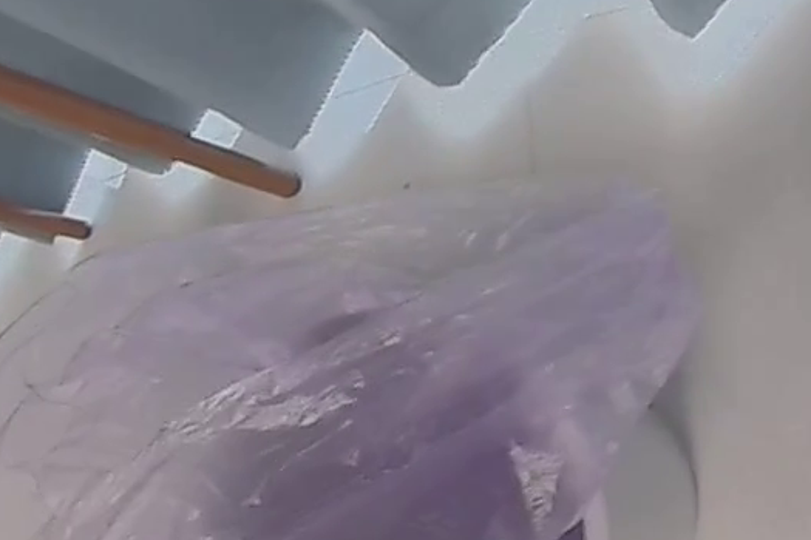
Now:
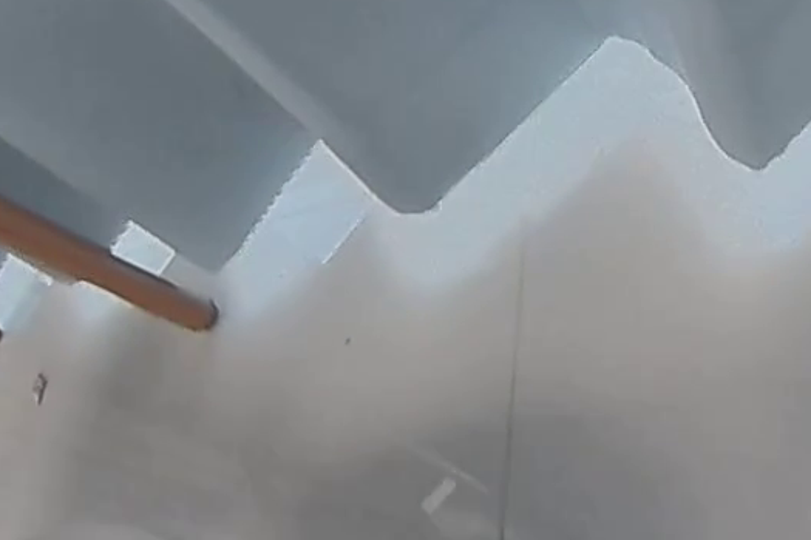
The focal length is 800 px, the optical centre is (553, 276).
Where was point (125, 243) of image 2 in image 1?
[207, 128]
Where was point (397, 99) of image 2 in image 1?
[436, 8]
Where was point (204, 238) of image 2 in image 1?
[283, 122]
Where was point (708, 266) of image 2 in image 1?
[664, 101]
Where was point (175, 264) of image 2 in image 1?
[252, 142]
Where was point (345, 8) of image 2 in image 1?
out of view
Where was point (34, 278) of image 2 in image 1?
[123, 172]
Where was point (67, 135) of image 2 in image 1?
[183, 61]
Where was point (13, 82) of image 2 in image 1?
[142, 29]
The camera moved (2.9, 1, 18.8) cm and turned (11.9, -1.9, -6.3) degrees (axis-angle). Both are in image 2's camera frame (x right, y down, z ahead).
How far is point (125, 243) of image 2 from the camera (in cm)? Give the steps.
Same point in image 1: (207, 128)
Lens distortion: too large to triangulate
Depth by eye ≈ 53.3 cm
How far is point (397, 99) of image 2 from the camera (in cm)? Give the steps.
Same point in image 1: (436, 8)
Lens distortion: too large to triangulate
Depth by eye ≈ 40.0 cm
